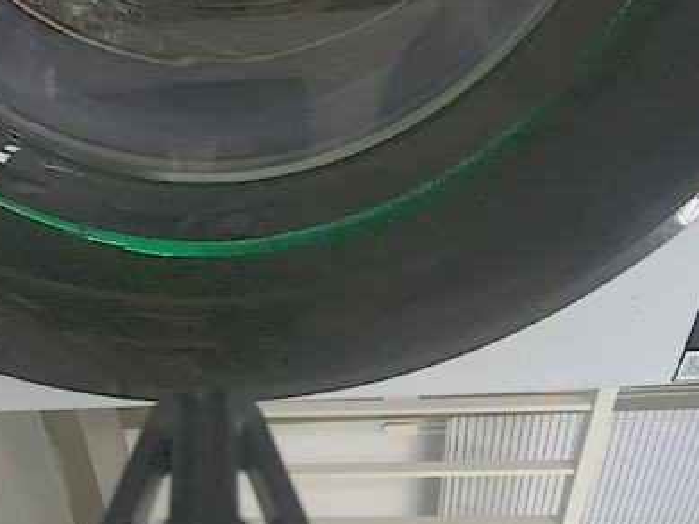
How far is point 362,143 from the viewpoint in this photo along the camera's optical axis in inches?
15.01

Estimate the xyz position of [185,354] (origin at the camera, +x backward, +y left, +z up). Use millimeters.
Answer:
(-371, 71, -41)

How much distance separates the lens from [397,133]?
1.243 ft

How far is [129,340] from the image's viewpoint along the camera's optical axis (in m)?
0.369

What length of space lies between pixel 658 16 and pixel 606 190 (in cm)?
6.3

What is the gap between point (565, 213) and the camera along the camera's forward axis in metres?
0.357

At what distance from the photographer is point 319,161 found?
0.382m

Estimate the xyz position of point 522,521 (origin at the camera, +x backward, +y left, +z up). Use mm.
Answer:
(-1739, -334, -509)

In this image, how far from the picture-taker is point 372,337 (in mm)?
371

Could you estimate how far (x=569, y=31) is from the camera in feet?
1.157

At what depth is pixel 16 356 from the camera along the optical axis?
0.360 m

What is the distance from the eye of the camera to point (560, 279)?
0.359m

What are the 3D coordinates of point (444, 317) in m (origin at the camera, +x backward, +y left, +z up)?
(-0.369, -0.038, -0.024)
